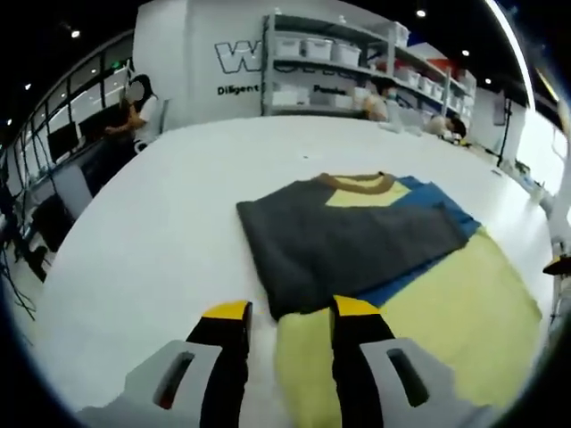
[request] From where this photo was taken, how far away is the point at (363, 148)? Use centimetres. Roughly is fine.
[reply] Around 46 centimetres
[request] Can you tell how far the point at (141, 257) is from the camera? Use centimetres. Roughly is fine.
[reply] Around 16 centimetres
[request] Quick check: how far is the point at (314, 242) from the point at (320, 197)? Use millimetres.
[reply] Around 85 millimetres
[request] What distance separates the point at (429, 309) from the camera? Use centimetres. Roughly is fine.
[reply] Around 12 centimetres
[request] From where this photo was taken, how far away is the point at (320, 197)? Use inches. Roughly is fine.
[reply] Around 10 inches
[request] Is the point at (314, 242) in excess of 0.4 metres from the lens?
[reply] No
